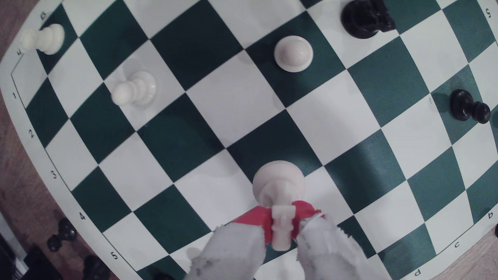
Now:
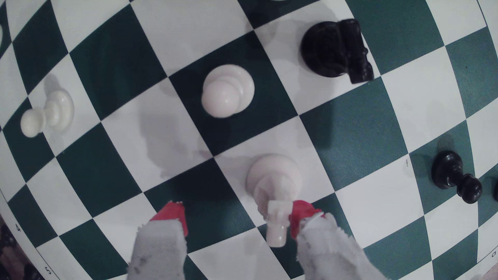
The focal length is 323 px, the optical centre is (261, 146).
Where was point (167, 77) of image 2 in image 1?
[244, 49]
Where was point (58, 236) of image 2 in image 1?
[132, 211]
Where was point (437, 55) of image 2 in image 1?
[437, 17]
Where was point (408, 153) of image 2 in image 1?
[429, 93]
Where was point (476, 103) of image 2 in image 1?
[473, 51]
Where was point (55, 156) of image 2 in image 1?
[136, 131]
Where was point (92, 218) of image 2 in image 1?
[174, 183]
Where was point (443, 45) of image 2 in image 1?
[440, 9]
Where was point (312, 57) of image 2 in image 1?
[351, 24]
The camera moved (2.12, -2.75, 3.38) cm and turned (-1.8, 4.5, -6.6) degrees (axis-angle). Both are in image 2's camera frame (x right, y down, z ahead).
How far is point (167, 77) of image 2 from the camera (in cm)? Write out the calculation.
Match in image 1: (244, 49)
Lens distortion: too large to triangulate
Estimated depth ~ 11.6 cm
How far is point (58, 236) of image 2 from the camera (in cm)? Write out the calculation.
Match in image 1: (132, 211)
Lens distortion: too large to triangulate
Estimated depth ~ 14.2 cm
